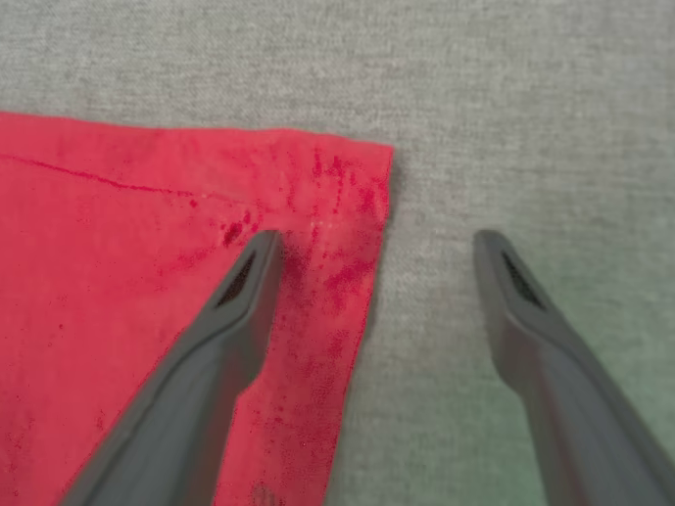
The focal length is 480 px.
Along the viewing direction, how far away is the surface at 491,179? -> 108mm
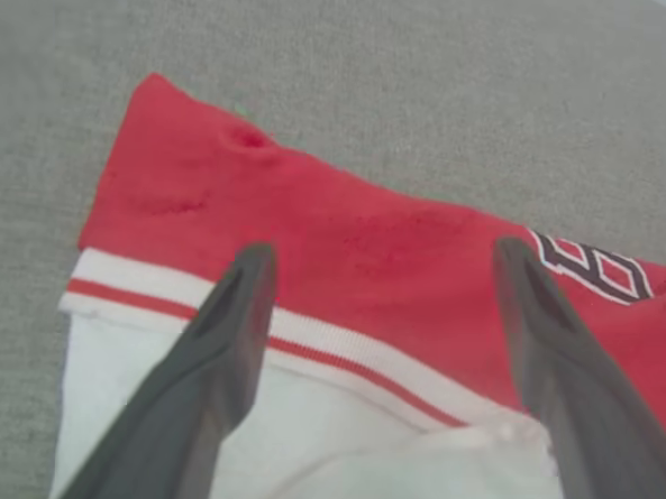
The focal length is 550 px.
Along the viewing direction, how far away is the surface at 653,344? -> 208mm
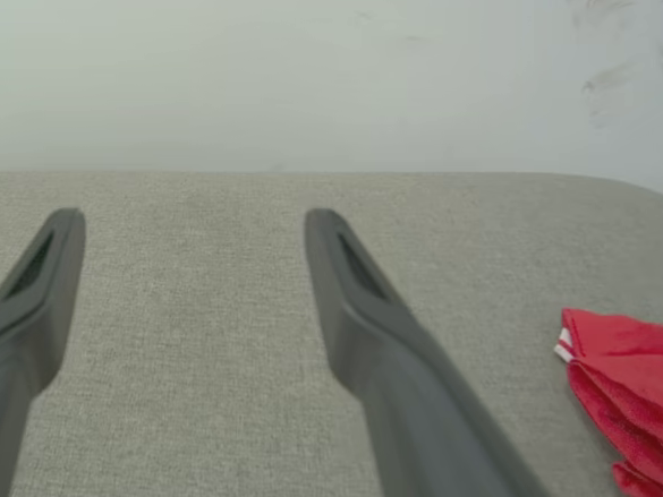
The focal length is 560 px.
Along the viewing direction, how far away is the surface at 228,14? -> 583mm
